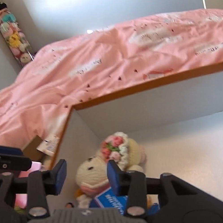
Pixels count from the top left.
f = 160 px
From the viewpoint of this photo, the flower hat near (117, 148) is 258mm away.
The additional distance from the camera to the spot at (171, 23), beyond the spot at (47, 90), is 208mm.
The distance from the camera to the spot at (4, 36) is 1736mm.
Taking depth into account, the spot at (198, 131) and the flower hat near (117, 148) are 164mm apart.
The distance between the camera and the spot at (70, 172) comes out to 265mm.
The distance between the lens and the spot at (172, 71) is 505mm.
